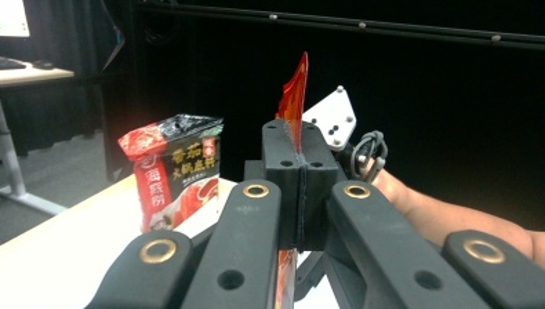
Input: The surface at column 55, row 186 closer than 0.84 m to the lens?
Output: No.
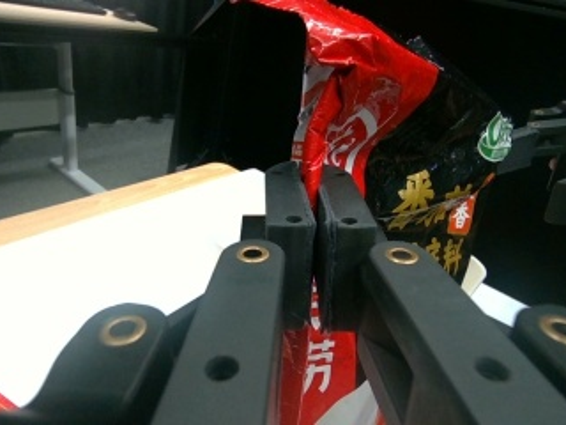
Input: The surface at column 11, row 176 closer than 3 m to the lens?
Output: Yes.
